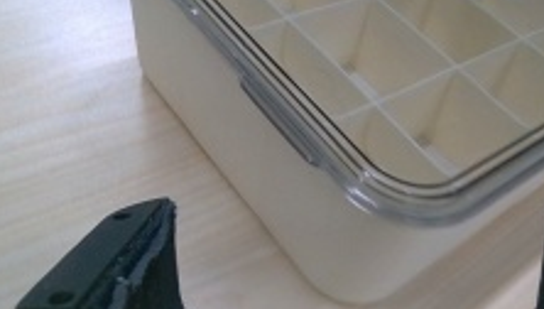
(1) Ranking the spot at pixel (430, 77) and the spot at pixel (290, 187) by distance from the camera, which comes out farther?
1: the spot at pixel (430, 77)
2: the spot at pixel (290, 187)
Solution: 1: the spot at pixel (430, 77)
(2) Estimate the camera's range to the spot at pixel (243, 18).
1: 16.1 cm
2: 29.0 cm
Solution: 2: 29.0 cm
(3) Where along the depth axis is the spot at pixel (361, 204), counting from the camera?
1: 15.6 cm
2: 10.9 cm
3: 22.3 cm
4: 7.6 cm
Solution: 1: 15.6 cm
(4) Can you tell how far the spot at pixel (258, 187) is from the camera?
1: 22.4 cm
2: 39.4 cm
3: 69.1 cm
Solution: 1: 22.4 cm
